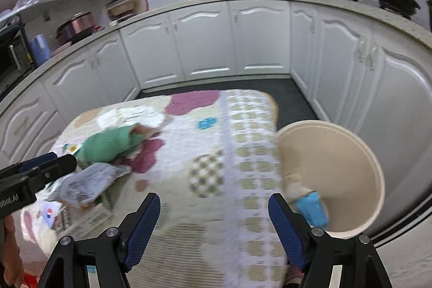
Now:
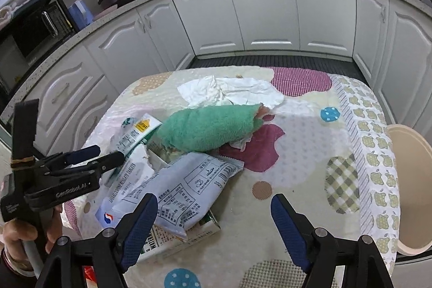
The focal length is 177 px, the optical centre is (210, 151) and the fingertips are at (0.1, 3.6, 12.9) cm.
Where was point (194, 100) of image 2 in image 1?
[104, 127]
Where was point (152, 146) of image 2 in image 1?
[78, 162]
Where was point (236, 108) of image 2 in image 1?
[121, 129]
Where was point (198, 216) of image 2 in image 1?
[91, 199]
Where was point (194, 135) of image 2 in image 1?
[96, 150]
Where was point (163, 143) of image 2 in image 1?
[83, 159]
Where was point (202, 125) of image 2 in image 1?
[100, 142]
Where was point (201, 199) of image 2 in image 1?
[94, 190]
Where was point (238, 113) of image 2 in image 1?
[121, 132]
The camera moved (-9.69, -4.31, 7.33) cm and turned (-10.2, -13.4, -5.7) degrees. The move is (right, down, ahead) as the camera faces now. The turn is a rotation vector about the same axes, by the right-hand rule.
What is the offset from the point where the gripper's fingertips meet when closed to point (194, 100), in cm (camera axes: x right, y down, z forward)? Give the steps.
In image 1: (104, 127)
Lens distortion: too large to triangulate
Estimated depth ≈ 24.0 cm
Right of the camera = (x - centre x) × depth / focal length = (194 - 210) × 24.0 / 177 = -2.2 cm
Down from the camera = (y - centre y) × depth / focal length = (100 - 151) × 24.0 / 177 = -6.9 cm
Offset = (right, down, depth) - fingertips = (-2.2, -6.9, 24.0) - (0.1, 3.6, 12.9) = (-2.3, -10.5, 11.1) cm
If I closed now, would that point be between the fingertips? no
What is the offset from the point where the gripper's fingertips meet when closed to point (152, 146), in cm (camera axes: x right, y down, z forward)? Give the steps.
In image 1: (78, 162)
Lens distortion: noticeable, but triangulation still works here
Without the rotation = (78, 162) rotated by (10.2, 13.4, 5.7) degrees = (134, 121)
Disparity in y = 121 - 146 = -25 px
Pixels from centre = 121 - 151 = -30 px
Depth = (focal length × move down - pixels from centre × move ahead) / disparity = (177 × (-4.31) - (-30) × 7.33) / (-25) = (-762.87 - (-219.9)) / (-25) = -542.97 / (-25) = 21.7 cm
Right of the camera ≈ -7.4 cm
Down from the camera ≈ -0.6 cm
Offset = (right, down, depth) - fingertips = (-7.4, -0.6, 21.7) - (0.1, 3.6, 12.9) = (-7.5, -4.2, 8.8) cm
If I closed now, would that point be between the fingertips? no
